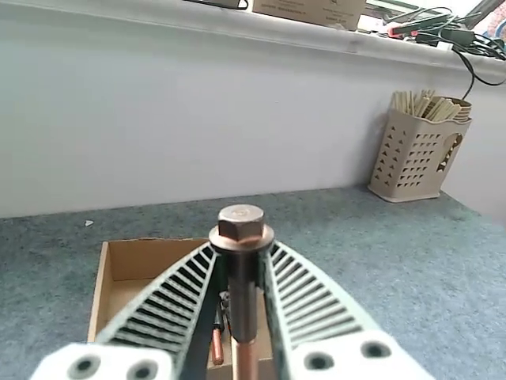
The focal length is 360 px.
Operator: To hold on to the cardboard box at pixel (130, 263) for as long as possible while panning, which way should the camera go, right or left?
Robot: Left.
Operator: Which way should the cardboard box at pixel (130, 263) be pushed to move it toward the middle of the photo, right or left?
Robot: Right.
